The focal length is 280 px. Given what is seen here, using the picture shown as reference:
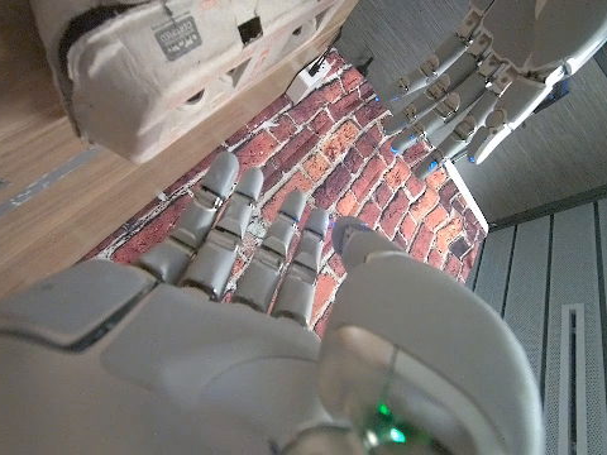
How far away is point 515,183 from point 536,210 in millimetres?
208

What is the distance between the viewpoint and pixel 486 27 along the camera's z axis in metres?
0.27

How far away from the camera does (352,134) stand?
3.090ft

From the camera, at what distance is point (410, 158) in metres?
1.08

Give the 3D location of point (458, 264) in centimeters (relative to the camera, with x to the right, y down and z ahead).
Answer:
(52.4, 12.2, 102.2)

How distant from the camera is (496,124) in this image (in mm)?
241

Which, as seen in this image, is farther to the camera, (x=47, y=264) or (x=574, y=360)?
(x=574, y=360)

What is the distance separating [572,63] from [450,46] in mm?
104

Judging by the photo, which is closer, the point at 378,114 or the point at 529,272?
the point at 378,114

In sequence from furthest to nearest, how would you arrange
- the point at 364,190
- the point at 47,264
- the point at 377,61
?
the point at 377,61 > the point at 364,190 > the point at 47,264

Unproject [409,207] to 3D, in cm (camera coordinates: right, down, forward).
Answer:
(34.4, -5.8, 97.8)

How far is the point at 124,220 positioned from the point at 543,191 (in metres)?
2.34

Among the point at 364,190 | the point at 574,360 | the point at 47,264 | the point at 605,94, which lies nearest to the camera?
the point at 47,264

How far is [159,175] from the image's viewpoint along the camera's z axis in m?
0.46

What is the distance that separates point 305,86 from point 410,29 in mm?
1527

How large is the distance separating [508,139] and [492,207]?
0.48m

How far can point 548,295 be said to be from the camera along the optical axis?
1.55m

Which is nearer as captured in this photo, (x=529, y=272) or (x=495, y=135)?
(x=495, y=135)

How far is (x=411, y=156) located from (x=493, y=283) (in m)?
1.18

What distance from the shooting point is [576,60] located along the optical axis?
21.0 centimetres

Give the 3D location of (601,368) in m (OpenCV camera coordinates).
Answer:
(1.139, 0.508, 1.191)

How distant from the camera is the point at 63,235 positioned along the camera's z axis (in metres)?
0.33

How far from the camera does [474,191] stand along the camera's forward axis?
7.177 feet
